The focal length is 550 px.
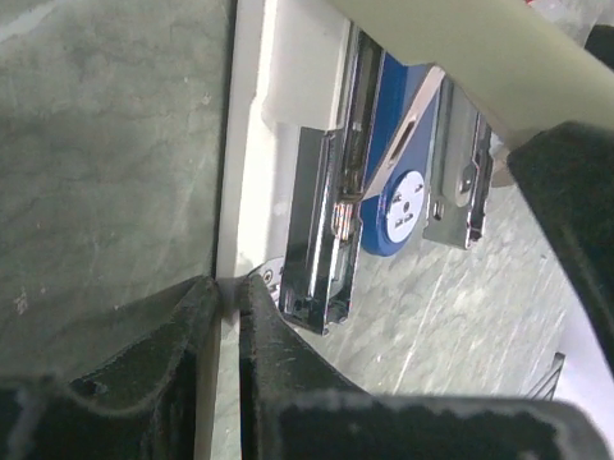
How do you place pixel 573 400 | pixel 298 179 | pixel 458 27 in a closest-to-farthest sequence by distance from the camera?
pixel 458 27 < pixel 298 179 < pixel 573 400

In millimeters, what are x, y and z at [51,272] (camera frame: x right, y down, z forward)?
(-53, 9, 110)

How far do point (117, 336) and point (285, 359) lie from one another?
6.0 centimetres

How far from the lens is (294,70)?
0.128 m

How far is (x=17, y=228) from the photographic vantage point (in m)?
0.101

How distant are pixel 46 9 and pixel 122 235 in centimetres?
5.0

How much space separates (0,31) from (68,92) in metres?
0.016

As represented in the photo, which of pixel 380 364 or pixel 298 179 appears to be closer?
pixel 298 179

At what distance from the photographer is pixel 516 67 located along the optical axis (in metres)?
0.104

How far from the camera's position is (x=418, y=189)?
0.216m

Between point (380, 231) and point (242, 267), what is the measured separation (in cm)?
7.5

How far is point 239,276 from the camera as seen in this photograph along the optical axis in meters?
0.148

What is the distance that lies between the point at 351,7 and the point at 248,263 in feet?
0.229

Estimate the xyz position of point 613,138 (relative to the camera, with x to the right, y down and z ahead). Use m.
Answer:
(0.046, -0.014, 0.087)

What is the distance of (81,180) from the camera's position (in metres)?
0.109

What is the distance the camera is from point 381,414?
0.034 metres

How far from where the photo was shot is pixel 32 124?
0.097 meters

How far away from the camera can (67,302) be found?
11.5cm

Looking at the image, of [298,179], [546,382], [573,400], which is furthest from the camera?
[573,400]

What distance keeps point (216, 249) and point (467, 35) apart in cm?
8.1

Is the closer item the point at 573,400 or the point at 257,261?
the point at 257,261

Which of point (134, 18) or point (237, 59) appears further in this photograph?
point (237, 59)

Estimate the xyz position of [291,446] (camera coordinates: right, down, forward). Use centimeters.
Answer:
(-0.1, 1.3, 3.2)
